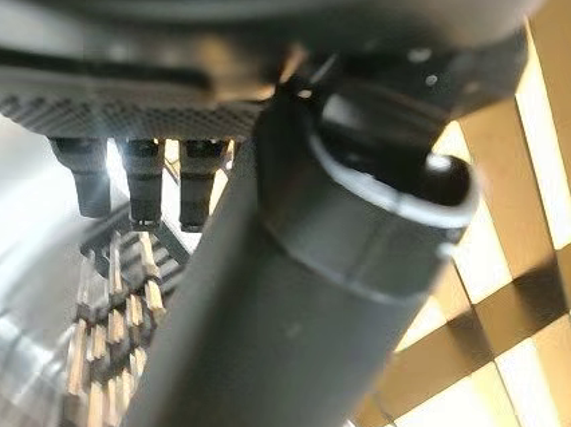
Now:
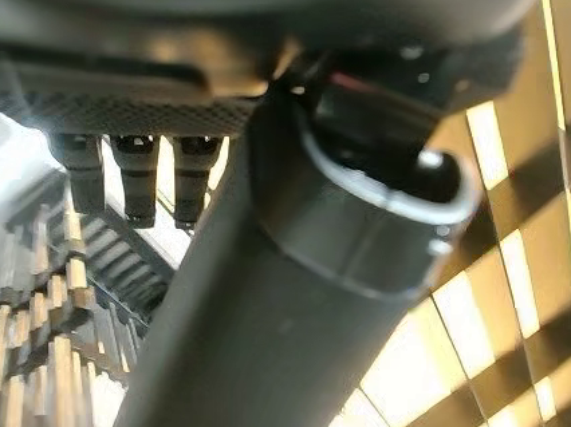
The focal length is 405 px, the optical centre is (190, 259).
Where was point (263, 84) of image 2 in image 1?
on the gripper
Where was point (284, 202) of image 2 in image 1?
on the gripper
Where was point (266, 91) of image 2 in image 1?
on the gripper
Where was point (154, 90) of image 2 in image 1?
on the gripper
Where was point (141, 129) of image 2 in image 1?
on the gripper
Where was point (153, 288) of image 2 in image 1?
hidden
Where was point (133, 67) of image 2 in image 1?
on the gripper
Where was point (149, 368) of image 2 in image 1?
on the gripper
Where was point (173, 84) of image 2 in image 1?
on the gripper
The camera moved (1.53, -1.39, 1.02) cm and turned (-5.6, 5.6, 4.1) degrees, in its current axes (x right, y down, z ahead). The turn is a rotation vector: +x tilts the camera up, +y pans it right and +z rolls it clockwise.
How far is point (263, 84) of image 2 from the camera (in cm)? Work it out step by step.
In image 1: it moves with the camera, so can't triangulate
Estimated depth ≈ 5.9 cm
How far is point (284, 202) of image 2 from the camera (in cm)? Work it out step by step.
In image 1: it moves with the camera, so can't triangulate
Estimated depth ≈ 5.4 cm
